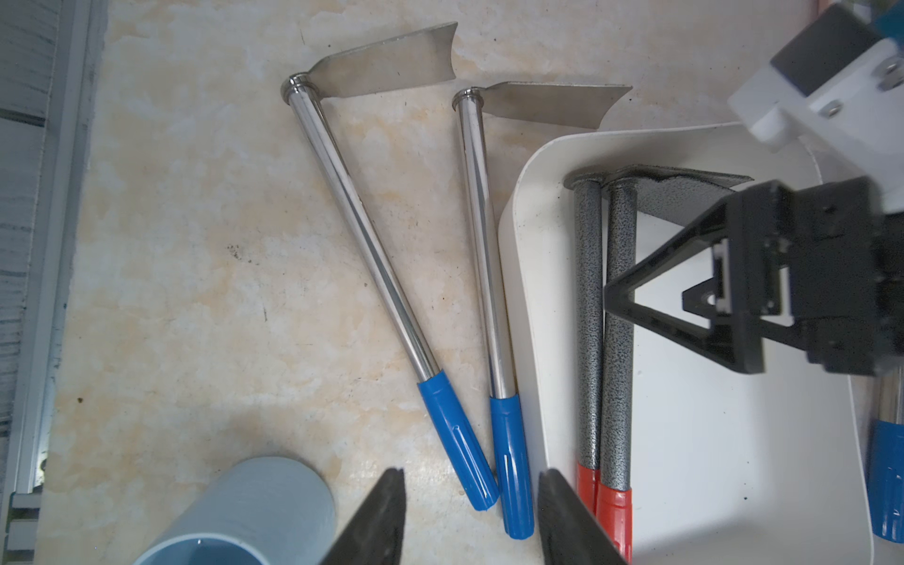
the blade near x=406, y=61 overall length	11.0 centimeters
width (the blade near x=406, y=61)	4.0 centimeters
